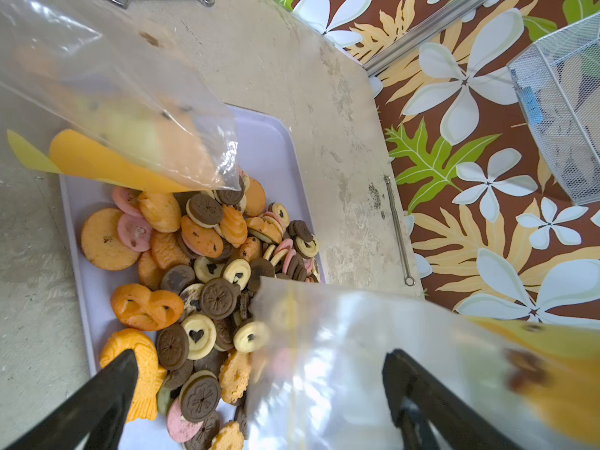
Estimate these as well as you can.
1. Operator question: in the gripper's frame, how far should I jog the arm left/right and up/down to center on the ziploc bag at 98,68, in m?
0.071 left, then 0.095 up
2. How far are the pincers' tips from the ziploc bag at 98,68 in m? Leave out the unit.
0.134
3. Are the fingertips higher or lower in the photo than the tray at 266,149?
lower
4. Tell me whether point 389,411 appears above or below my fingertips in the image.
below
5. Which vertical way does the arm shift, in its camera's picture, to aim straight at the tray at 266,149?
up
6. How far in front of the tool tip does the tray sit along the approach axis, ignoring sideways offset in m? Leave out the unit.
0.274
